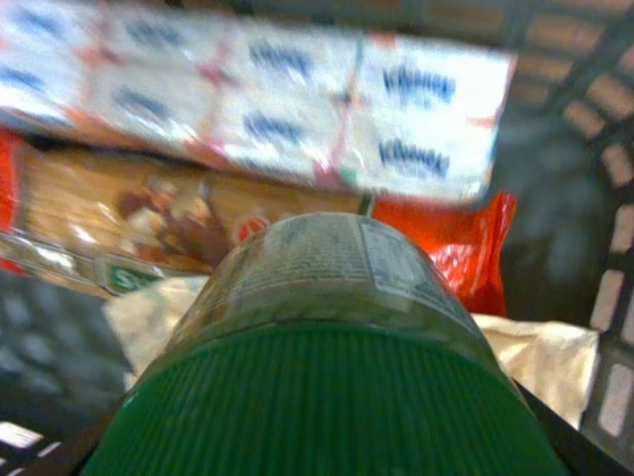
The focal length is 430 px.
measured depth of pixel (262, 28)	165 mm
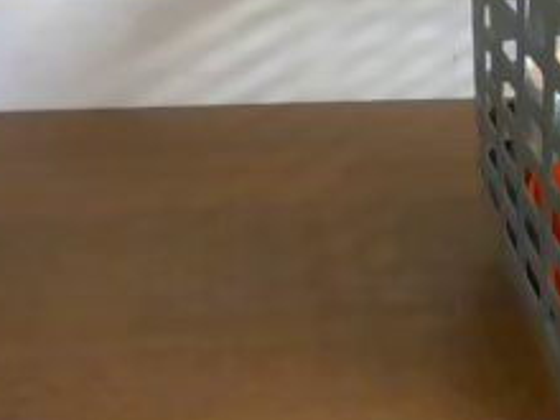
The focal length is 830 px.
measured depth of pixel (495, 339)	384 mm
